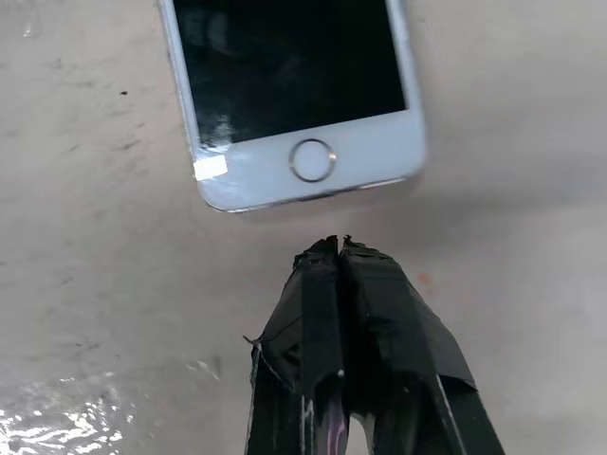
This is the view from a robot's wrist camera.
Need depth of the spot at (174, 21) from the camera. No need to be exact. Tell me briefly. About 89 millimeters.
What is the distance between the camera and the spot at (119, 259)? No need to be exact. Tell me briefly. Its depth is about 107 millimeters.
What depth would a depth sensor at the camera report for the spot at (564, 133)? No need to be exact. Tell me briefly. Its depth is about 108 millimeters.
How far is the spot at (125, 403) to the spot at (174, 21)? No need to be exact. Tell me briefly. 108 millimeters or so.
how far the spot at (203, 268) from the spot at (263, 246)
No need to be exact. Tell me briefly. Approximately 18 millimeters.
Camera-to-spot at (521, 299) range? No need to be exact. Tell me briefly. It's 113 millimeters away.
